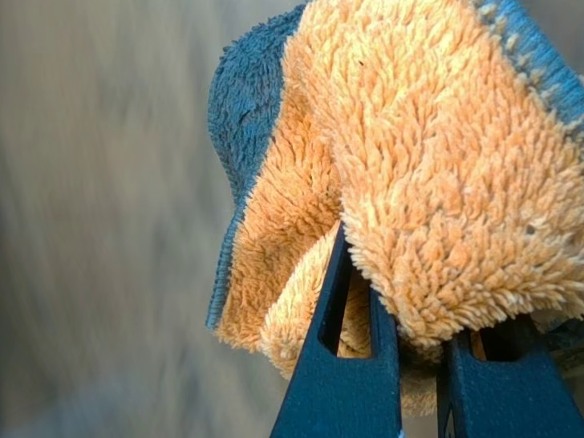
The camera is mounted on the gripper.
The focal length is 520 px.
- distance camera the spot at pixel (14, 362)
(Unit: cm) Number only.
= 36.8
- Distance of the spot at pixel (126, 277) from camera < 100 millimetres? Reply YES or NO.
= NO
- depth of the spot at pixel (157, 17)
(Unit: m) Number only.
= 0.173
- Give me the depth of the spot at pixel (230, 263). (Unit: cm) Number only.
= 12.7
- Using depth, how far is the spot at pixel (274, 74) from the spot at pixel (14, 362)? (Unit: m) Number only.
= 0.331
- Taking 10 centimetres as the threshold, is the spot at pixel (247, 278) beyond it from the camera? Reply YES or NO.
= YES
